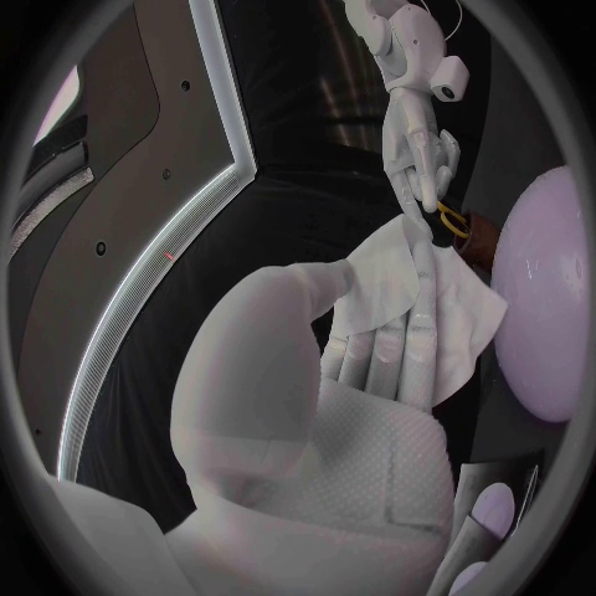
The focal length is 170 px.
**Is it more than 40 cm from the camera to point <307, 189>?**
Yes

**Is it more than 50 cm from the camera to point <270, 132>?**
Yes

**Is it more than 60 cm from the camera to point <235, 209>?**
Yes

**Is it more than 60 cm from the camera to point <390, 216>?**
Yes

